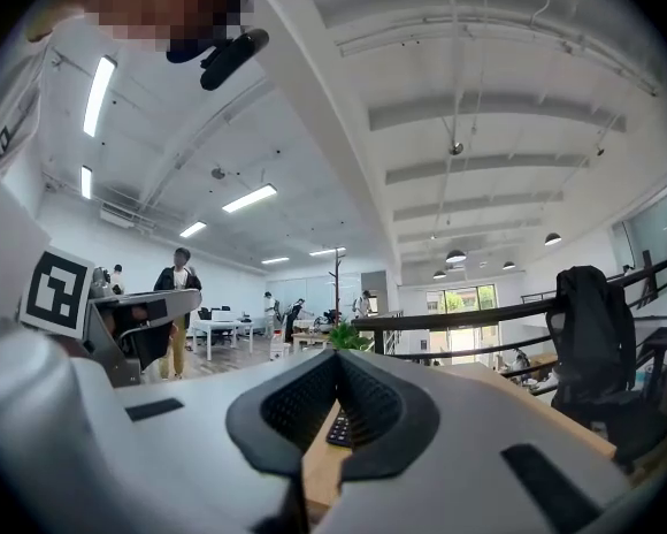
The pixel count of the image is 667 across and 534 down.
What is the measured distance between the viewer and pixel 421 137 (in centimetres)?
245.2

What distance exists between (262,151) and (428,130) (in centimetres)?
294.1

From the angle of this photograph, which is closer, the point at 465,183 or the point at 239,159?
the point at 239,159

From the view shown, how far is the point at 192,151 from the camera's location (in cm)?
219.1

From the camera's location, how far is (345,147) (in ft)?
3.563

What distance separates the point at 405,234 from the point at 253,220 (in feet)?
16.998

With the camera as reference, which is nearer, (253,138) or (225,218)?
(253,138)

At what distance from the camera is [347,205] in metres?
4.570

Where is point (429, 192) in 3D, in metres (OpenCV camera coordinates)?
(2.447, -1.897, 3.904)

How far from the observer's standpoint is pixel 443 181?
3432mm

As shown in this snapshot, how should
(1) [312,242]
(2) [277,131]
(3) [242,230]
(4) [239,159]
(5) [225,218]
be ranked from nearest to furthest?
(2) [277,131] < (4) [239,159] < (5) [225,218] < (3) [242,230] < (1) [312,242]

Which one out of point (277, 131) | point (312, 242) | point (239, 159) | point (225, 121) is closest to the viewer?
point (225, 121)

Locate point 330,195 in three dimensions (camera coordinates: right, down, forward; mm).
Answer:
(-73, -1781, 4116)

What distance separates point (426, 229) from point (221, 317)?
22.215 ft

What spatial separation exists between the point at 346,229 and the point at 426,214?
8.506 feet

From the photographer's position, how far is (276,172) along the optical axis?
3280 millimetres

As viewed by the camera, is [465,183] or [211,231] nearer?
[465,183]

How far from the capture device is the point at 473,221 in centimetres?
468.3

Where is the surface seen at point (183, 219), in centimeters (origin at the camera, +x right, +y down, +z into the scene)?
(-486.8, -153.9, 453.1)

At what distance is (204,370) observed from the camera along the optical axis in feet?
8.052

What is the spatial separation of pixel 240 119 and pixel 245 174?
133.7 centimetres

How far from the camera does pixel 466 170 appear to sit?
2.860m

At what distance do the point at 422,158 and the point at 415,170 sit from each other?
35.0 centimetres
